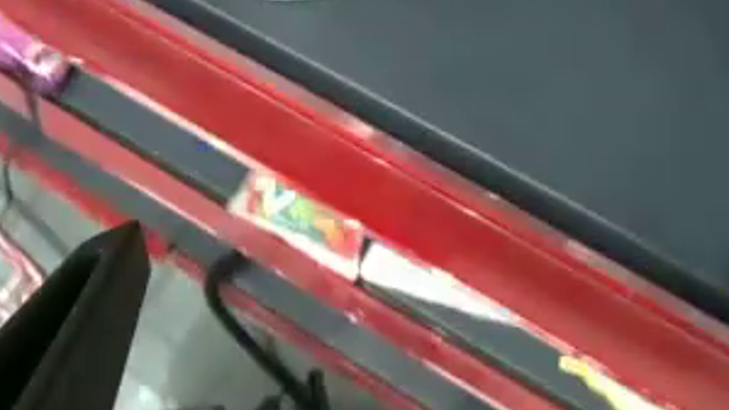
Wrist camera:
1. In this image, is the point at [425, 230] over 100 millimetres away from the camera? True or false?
true
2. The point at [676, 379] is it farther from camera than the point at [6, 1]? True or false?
false
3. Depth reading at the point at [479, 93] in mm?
238 millimetres
